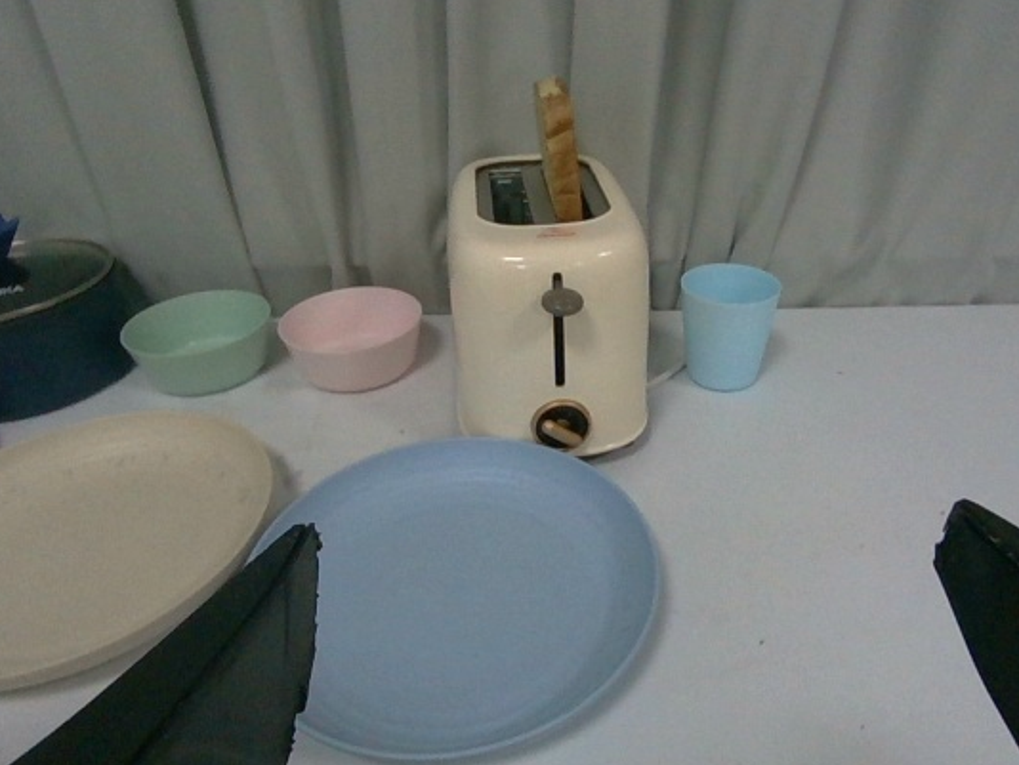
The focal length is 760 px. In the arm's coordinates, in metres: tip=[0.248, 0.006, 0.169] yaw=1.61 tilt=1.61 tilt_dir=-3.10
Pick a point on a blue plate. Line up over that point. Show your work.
Blue plate: pixel (491, 567)
Where the gripper would land: below the picture
Error right in the picture ≈ -0.043 m
Error up in the picture ≈ 0.254 m
Picture right, in the arm's axes = (cos(yaw), sin(yaw)) = (cos(1.61), sin(1.61)) = (-0.039, 0.999)
Picture up, in the arm's axes = (-sin(yaw), cos(yaw)) = (-0.999, -0.039)
Move = error right × picture right + error up × picture up = -0.043 × (-0.039, 0.999) + 0.254 × (-0.999, -0.039) = (-0.252, -0.053) m
Goal = tip + move = (0.248, 0.006) + (-0.252, -0.053) = (-0.004, -0.047) m
Distance to move = √((-0.252)² + (-0.053)²) = 0.258 m
Lined up to begin with (within 0.02 m)? 0.258 ≥ 0.02, so no
